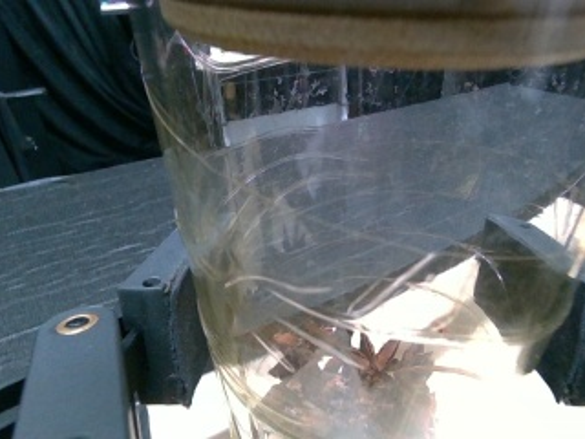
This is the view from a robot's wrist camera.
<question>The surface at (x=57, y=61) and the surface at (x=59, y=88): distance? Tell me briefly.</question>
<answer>It's about 0.12 metres.</answer>
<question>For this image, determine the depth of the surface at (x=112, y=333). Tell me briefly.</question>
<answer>It's 0.07 metres away.</answer>
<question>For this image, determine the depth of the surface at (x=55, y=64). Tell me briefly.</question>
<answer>It's 1.81 metres away.</answer>
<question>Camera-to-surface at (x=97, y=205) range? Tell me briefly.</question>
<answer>Approximately 0.24 metres.</answer>
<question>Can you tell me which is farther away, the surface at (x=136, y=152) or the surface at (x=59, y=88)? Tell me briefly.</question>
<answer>Probably the surface at (x=136, y=152).</answer>
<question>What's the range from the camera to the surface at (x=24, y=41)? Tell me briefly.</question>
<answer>Close to 1.70 metres.</answer>
